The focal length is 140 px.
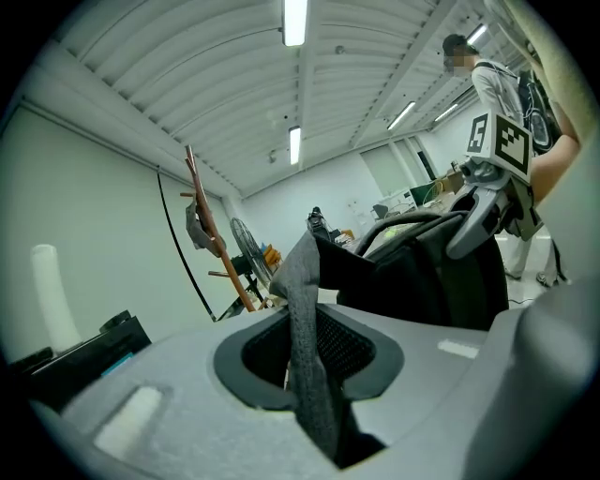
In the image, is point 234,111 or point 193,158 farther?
point 234,111

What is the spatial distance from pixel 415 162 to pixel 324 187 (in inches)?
158.33

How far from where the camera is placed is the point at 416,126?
374.7 cm

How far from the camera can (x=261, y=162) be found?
10.055 ft

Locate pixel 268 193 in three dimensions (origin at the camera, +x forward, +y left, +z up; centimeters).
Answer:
(398.6, 99.8, 123.9)

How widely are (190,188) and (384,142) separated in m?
5.98

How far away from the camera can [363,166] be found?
4165 mm

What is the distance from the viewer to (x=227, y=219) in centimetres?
291.7

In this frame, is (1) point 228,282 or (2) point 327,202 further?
(2) point 327,202

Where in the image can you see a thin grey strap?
(302,310)

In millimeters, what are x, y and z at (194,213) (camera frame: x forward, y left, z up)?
(507, 455, 95)

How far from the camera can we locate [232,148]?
7.098ft

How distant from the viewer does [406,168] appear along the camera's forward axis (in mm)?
4167

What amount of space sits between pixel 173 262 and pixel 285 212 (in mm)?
3140

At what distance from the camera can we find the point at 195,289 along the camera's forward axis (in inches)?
47.47

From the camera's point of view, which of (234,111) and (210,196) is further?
(210,196)

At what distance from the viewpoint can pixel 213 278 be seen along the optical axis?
1564mm

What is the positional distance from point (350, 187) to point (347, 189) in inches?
5.49

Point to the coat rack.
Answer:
[215, 238]
